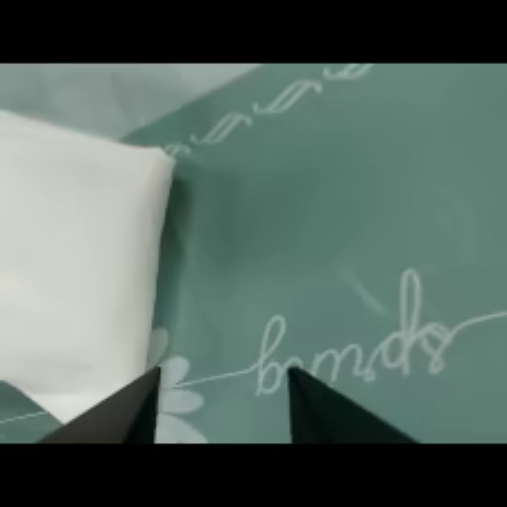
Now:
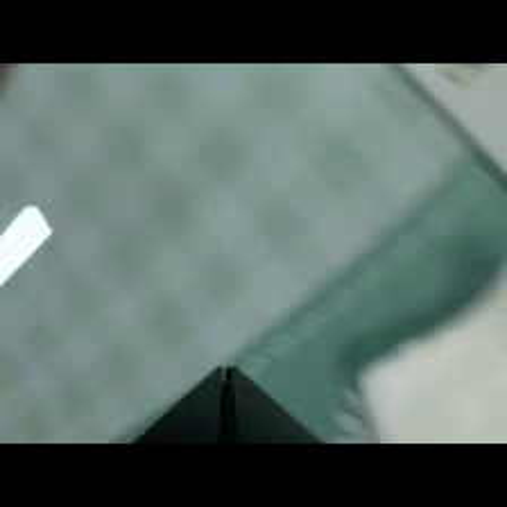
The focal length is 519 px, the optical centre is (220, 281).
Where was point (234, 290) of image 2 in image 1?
out of view
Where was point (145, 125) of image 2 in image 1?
out of view
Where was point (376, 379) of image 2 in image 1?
out of view
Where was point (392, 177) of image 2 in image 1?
out of view
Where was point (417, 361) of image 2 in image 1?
out of view
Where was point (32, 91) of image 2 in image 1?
out of view
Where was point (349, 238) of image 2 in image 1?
out of view
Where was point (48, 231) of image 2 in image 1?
out of view
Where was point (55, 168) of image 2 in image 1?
out of view
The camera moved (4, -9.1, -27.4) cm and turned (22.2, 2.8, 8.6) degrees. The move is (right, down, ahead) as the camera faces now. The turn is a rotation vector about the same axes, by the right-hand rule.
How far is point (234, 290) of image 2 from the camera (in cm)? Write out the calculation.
Same point in image 1: out of view, so can't triangulate
Depth by eye ≈ 50.3 cm
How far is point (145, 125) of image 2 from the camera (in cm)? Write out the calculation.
Same point in image 1: out of view, so can't triangulate
Depth by eye ≈ 53.3 cm
